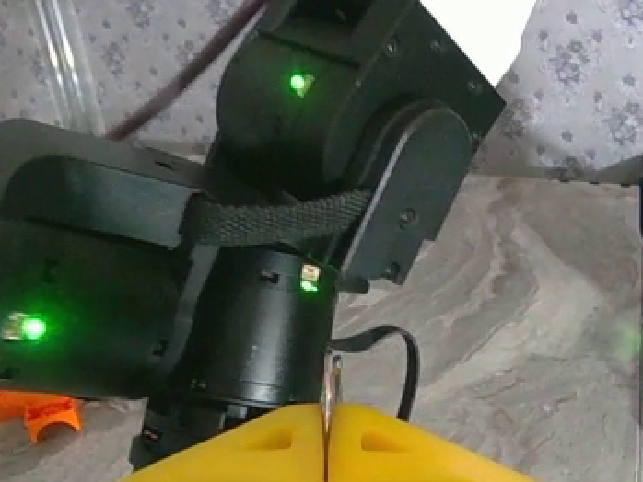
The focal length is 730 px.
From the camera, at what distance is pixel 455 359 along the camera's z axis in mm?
517

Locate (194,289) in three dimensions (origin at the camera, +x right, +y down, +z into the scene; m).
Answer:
(-0.036, 0.013, 0.204)

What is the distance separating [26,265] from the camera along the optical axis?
0.172 m

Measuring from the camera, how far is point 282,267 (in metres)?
0.211

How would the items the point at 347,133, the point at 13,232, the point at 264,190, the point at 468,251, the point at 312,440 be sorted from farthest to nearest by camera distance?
1. the point at 468,251
2. the point at 264,190
3. the point at 347,133
4. the point at 13,232
5. the point at 312,440

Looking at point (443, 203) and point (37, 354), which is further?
point (443, 203)

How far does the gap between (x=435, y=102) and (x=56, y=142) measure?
0.104m

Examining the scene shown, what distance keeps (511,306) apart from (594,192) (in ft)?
0.667

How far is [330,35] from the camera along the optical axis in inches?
8.39

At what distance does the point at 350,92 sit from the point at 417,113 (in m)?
0.019

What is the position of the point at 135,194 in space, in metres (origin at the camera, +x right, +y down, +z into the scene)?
(-0.048, -0.012, 0.184)

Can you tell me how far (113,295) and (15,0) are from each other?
0.845 metres

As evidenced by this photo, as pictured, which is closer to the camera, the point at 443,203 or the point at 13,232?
the point at 13,232

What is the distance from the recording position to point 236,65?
0.769 feet

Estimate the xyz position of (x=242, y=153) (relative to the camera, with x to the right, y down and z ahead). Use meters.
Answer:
(-0.026, -0.028, 0.232)

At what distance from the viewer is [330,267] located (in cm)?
20.7

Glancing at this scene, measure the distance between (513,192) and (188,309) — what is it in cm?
56.1

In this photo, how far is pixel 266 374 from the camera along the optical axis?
0.685ft

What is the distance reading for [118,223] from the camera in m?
0.185

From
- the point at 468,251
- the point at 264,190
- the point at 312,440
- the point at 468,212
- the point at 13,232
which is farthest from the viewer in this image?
the point at 468,212

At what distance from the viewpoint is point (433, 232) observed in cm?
21.9

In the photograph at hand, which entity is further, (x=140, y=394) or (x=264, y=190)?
(x=264, y=190)

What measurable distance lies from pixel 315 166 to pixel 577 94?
2.058 feet
